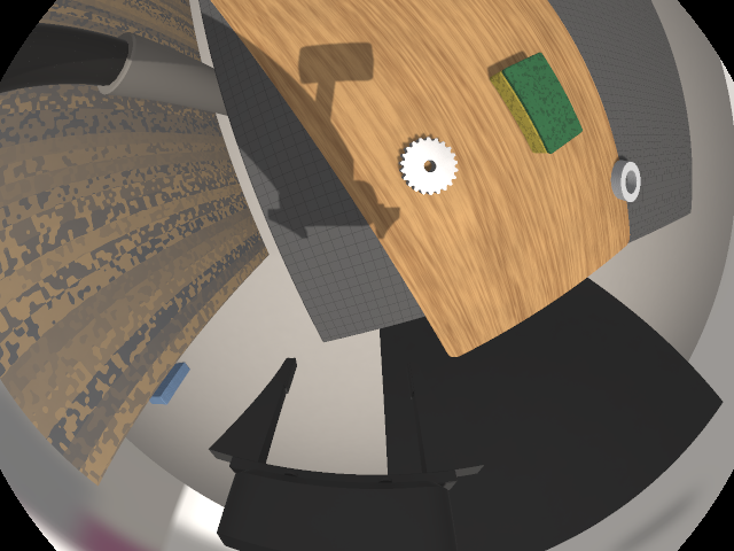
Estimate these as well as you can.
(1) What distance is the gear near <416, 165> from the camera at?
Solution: 20.9 centimeters
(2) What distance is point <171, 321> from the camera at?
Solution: 41.4 centimeters
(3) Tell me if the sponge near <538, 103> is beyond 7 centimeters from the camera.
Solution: yes
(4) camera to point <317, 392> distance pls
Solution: 126.4 centimeters
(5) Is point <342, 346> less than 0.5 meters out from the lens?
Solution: no
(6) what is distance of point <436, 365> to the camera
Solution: 65.3 centimeters
